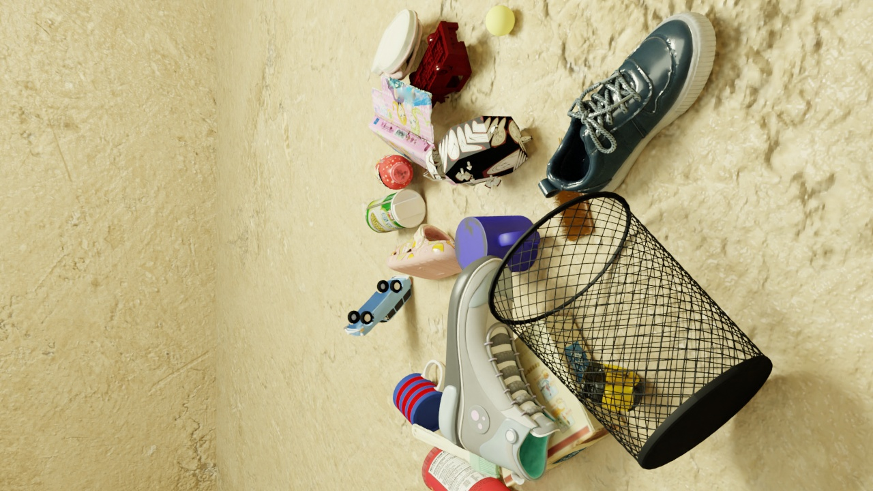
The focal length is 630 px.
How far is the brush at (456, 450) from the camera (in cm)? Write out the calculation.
Edges: (412, 426), (500, 474)
Actual span across the line of sight ≈ 15.0 cm
Span in the image = √((500 - 412)² + (474 - 426)²) = 100 px
Distance from the camera = focal length × actual span / span in the image = 630 × 15.0 / 100 = 94.5 cm
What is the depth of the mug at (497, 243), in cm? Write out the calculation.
Edges: (455, 242), (539, 242)
Actual span across the line of sight ≈ 11.3 cm
Span in the image = 539 - 455 = 84 px
Distance from the camera = focal length × actual span / span in the image = 630 × 11.3 / 84 = 84.8 cm
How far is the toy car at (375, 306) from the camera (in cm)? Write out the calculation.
Edges: (406, 277), (350, 335)
Actual span across the line of sight ≈ 14.6 cm
Span in the image = √((406 - 350)² + (335 - 277)²) = 81 px
Distance from the camera = focal length × actual span / span in the image = 630 × 14.6 / 81 = 113.6 cm
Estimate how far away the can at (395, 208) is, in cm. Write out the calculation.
Edges: (365, 216), (425, 206)
Actual span across the line of sight ≈ 11.1 cm
Span in the image = √((425 - 365)² + (216 - 206)²) = 61 px
Distance from the camera = focal length × actual span / span in the image = 630 × 11.1 / 61 = 114.6 cm
